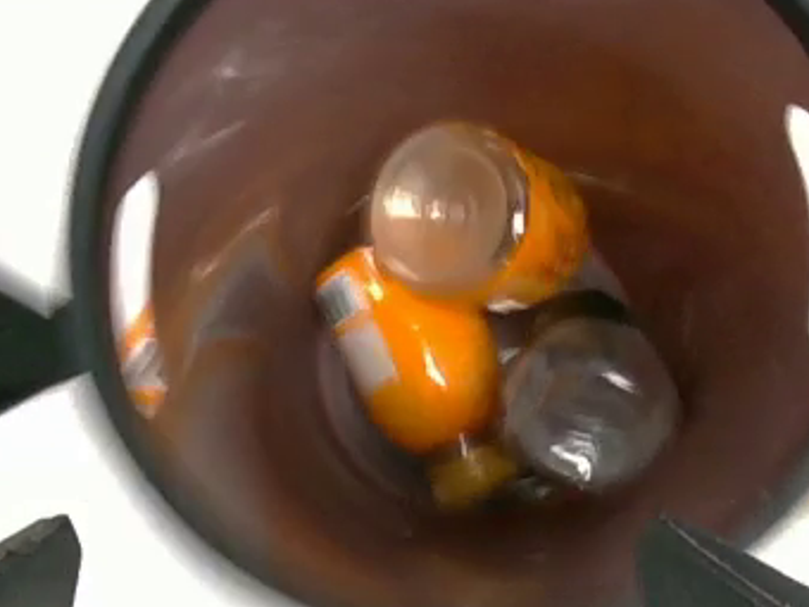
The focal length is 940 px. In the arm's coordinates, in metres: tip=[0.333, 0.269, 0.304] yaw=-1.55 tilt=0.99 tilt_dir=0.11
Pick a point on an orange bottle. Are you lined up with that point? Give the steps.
Orange bottle: at (479, 224)
Where the gripper would land if lowered vertically: (442, 530)
Offset right in the image ≈ 0.022 m
Offset up in the image ≈ 0.098 m
Image right, in the arm's axes = (cos(yaw), sin(yaw)) = (cos(-1.55), sin(-1.55)) = (0.021, -1.000)
Image up, in the arm's axes = (-sin(yaw), cos(yaw)) = (1.000, 0.021)
Move = offset right × image right + offset up × image up = 0.022 × (0.021, -1.000) + 0.098 × (1.000, 0.021) = (0.098, -0.020) m
Target = tip + move = (0.333, 0.269) + (0.098, -0.020) = (0.431, 0.249) m
Length of the move = √(0.098² + (-0.020)²) = 0.100 m
Lined up (within 0.02 m)? 0.100 ≥ 0.02, so no
